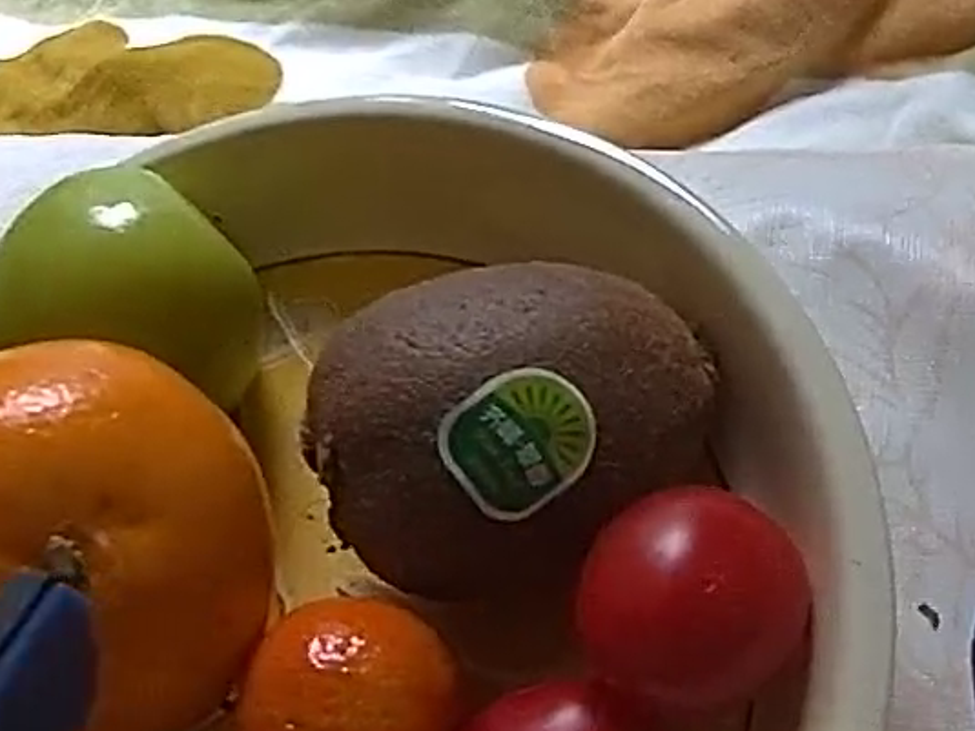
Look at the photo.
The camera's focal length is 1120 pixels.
Is the pixel column number of the cream bowl seen at column 846, row 476 lower than that of the image's centre column? Answer: no
From this camera angle, which side of the large orange seen at column 71, row 540 should you avoid searching to find the stickered kiwi: right or left? Answer: left
Suppose a coordinate system puts the stickered kiwi at a lower x than the large orange seen at column 71, row 540. Toward which image side, right or left, does x increase? Answer: left
